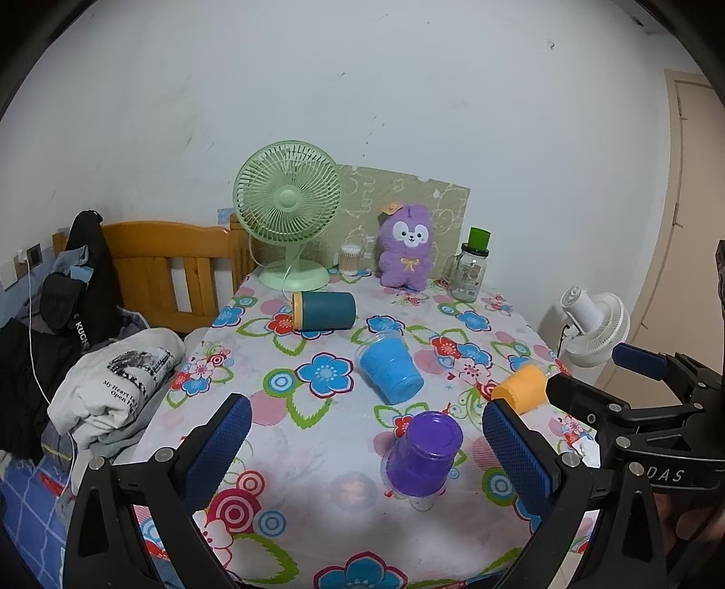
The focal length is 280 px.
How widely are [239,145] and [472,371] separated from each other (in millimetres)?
752

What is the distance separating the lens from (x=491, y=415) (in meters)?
0.102

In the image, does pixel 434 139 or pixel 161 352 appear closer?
pixel 161 352

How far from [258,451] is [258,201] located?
0.431 metres

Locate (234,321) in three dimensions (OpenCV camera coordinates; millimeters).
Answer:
(-242, 9, 477)

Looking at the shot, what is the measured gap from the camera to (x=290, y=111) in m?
0.545

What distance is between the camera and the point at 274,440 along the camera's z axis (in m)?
0.283

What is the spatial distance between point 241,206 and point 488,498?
61.3 centimetres

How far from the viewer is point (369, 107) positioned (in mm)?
558

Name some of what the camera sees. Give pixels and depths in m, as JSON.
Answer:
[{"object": "purple plush toy", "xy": [407, 247], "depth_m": 0.657}, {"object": "wooden chair", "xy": [168, 267], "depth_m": 0.697}, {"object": "green desk fan", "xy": [288, 213], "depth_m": 0.483}, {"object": "green lid", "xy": [479, 239], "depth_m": 0.614}, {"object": "blue cup", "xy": [391, 370], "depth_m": 0.347}, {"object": "orange cup", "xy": [521, 388], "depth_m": 0.329}]

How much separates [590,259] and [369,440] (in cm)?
106.0

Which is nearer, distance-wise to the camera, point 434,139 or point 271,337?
point 271,337

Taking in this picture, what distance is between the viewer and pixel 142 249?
636 millimetres

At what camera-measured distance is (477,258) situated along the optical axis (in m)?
0.632

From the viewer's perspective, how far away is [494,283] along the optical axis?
828mm

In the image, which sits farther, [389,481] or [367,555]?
[389,481]

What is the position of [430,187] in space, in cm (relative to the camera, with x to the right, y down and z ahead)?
(17.5, -34.5, 67.6)

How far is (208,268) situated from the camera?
0.702m
